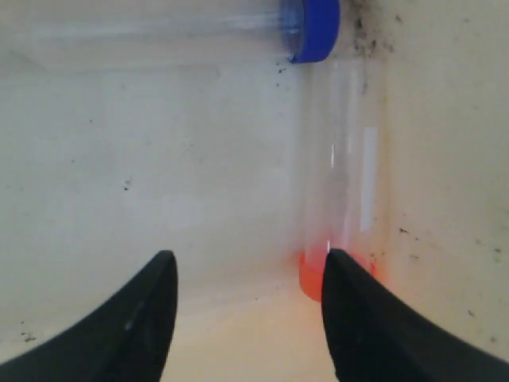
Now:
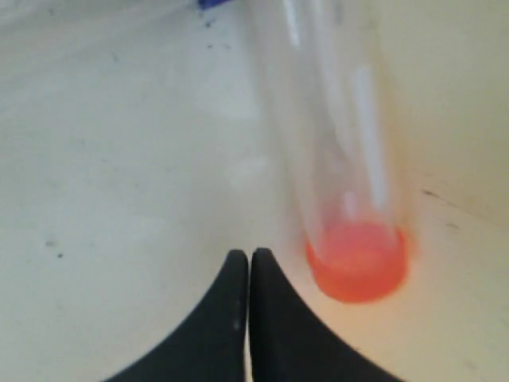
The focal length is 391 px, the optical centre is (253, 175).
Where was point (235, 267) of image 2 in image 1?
on the gripper
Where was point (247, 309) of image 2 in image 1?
on the gripper
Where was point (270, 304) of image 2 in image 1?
on the gripper
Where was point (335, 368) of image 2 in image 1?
on the gripper
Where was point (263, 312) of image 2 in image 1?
on the gripper
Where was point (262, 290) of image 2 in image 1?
on the gripper
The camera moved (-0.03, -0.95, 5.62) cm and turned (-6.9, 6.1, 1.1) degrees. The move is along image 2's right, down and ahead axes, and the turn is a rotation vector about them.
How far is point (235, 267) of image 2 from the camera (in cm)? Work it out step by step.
Same point in image 1: it moves with the camera, so can't triangulate
Estimated depth ~ 10.3 cm
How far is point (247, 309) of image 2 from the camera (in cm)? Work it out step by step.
Same point in image 1: it moves with the camera, so can't triangulate
Estimated depth ~ 8.8 cm
